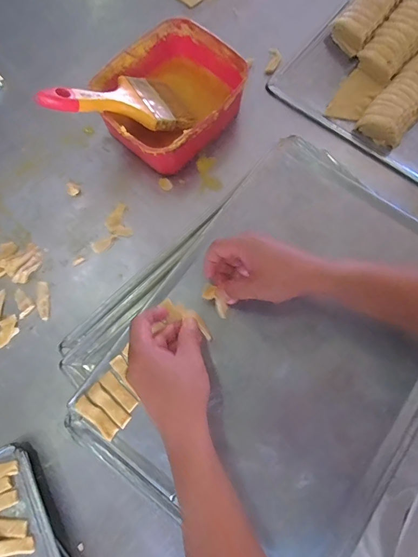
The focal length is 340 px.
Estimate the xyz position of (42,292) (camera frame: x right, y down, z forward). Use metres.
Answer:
(-0.226, 0.019, 0.464)

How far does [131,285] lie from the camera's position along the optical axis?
1.528ft

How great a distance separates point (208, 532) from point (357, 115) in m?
0.56

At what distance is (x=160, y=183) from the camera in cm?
51.0

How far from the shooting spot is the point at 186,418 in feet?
0.99

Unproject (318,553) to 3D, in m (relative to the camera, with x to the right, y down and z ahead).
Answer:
(0.115, 0.287, 0.357)

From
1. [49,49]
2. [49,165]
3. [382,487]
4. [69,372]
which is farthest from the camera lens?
[49,49]

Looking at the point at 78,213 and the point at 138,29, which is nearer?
the point at 78,213

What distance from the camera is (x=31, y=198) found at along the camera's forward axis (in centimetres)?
50.7

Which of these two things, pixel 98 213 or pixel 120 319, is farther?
pixel 98 213

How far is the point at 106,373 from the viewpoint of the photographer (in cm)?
40.4

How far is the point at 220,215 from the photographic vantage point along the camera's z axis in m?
0.46

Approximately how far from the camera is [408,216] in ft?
1.48

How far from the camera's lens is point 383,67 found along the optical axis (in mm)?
517

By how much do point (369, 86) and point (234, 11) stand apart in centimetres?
27.2

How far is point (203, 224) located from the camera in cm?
47.5

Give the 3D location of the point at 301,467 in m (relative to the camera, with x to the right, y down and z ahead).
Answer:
(0.102, 0.210, 0.380)

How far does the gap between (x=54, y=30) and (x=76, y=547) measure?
0.77m

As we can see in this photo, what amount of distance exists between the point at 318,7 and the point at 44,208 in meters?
0.57

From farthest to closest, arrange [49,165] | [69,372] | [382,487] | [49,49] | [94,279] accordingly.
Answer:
1. [49,49]
2. [49,165]
3. [94,279]
4. [69,372]
5. [382,487]

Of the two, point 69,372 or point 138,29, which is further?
point 138,29

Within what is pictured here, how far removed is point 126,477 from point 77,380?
0.416ft

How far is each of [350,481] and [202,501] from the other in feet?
0.59
